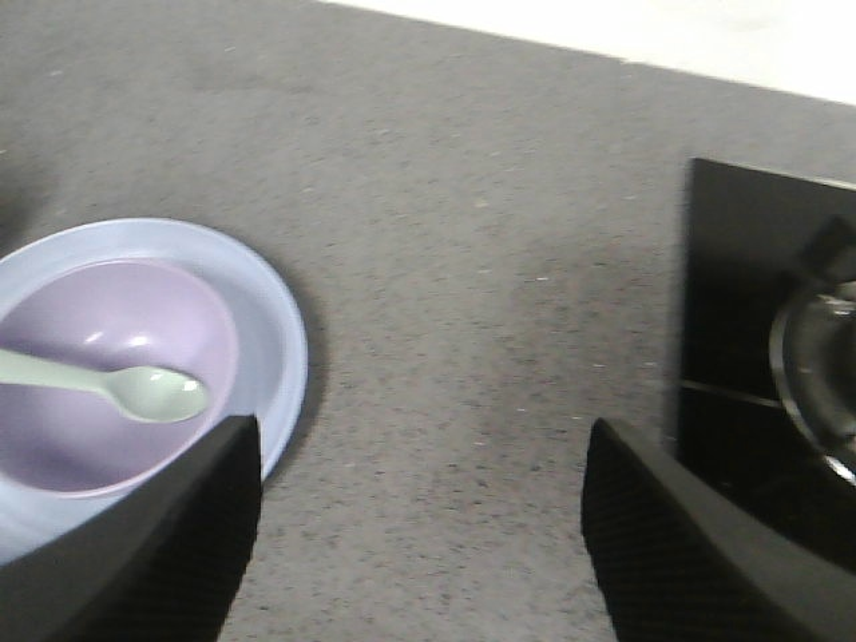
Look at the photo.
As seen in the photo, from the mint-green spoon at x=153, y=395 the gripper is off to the right.
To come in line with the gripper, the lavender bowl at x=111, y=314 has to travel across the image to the right.
